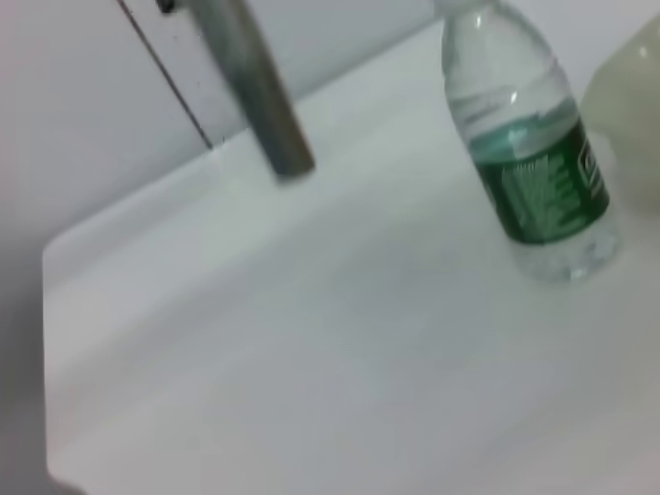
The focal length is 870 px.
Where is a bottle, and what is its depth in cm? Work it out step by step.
Position in the image: (506, 88)
Opposite edges: (462, 138), (571, 96)
Apparent span = sqrt((571 - 462)^2 + (138 - 96)^2) = 117 px
Real span: about 5.7 cm
Distance from the camera = focal length * real span / apparent span = 870 * 5.7 / 117 = 42.4 cm
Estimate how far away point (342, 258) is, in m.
0.587
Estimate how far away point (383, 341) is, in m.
0.486
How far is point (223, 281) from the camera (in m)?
0.631
